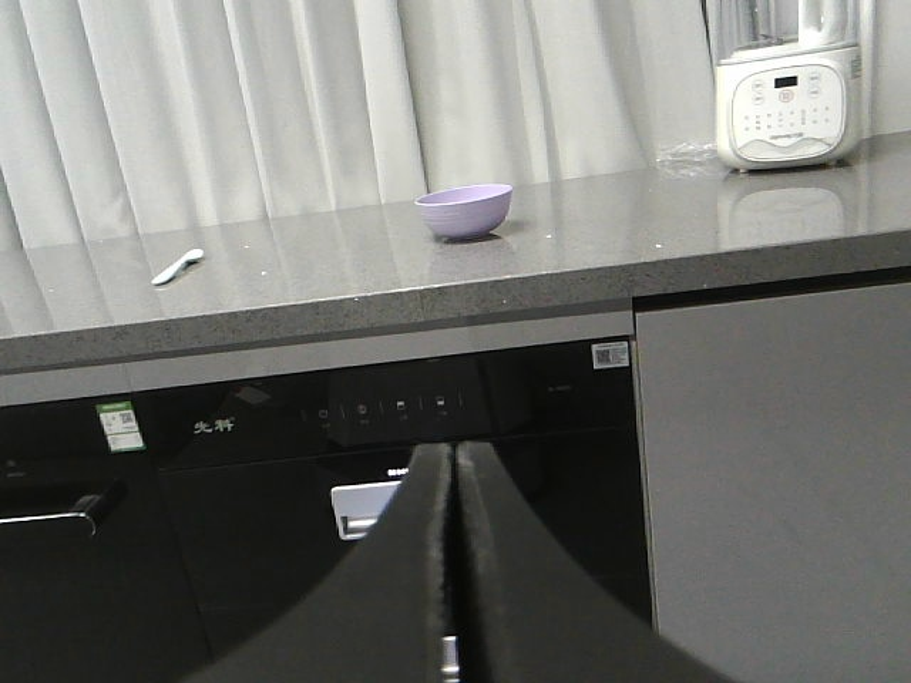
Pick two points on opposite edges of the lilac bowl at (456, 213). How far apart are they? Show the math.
Actual size ≈ 11.5 cm
Edges: (422, 218), (508, 206)
Apparent size = √((508 − 422)² + (218 − 206)²) = 87 px
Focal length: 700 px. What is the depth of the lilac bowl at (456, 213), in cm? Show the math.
Distance from the camera = focal length × actual size ÷ apparent size = 700 × 11.5 ÷ 87 = 92.5 cm
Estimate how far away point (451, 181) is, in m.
1.387
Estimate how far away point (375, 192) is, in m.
1.404
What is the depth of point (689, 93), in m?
1.299
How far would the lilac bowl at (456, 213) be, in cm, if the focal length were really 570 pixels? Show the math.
Distance from the camera = focal length × actual size ÷ apparent size = 570 × 11.5 ÷ 87 = 75.3 cm
